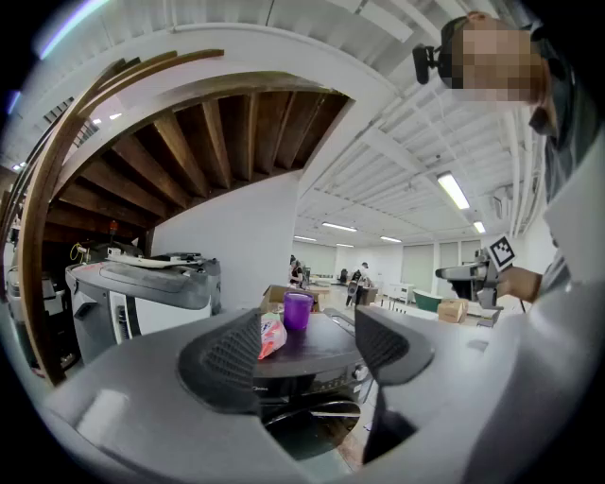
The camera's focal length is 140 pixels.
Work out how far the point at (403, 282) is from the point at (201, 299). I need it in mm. 7069 millimetres
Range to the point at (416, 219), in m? 3.280 metres
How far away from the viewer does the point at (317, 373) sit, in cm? 37.6 centimetres
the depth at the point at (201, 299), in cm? 51.1 centimetres
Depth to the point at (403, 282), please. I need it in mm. 5445 millimetres
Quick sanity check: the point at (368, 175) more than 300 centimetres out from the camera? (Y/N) N
